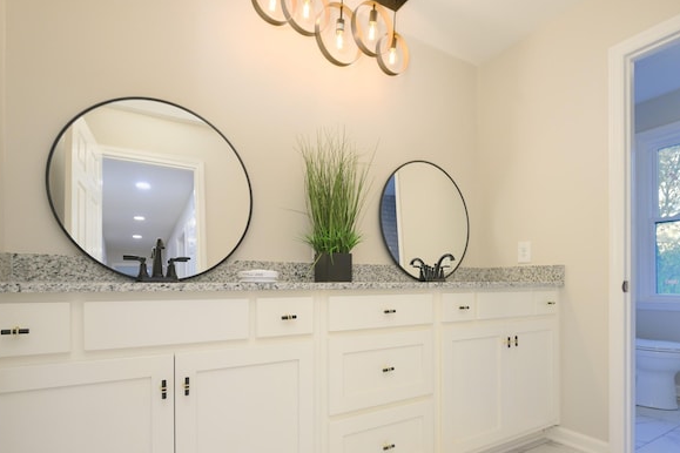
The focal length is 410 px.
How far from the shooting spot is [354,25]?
2210 millimetres

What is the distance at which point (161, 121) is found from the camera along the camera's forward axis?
5.74 feet

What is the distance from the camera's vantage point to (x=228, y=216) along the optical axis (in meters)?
1.86

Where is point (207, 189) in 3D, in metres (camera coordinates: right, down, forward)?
(-0.60, -0.17, 1.83)

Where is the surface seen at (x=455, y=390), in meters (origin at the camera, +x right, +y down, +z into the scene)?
(0.52, 0.74, 1.86)

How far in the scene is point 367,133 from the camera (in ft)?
7.66

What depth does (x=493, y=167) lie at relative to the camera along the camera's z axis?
273cm

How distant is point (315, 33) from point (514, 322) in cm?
180

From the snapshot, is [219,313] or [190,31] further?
[190,31]

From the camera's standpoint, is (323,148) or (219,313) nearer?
(219,313)

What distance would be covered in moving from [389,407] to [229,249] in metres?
0.96

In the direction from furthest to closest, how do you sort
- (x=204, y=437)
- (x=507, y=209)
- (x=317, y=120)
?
(x=507, y=209)
(x=317, y=120)
(x=204, y=437)

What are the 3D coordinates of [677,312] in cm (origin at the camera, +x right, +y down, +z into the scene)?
(276, 71, 335)

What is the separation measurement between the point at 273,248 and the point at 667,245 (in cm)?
347

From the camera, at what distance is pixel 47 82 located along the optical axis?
5.07 ft

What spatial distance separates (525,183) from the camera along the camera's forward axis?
253cm

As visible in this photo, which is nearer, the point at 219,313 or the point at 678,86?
the point at 219,313

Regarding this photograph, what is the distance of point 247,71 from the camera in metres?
1.97

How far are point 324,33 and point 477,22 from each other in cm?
97

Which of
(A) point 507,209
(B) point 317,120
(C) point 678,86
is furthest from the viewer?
(C) point 678,86

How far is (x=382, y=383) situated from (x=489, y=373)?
648 mm

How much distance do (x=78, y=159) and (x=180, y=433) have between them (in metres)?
1.10

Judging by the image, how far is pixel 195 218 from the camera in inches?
70.7
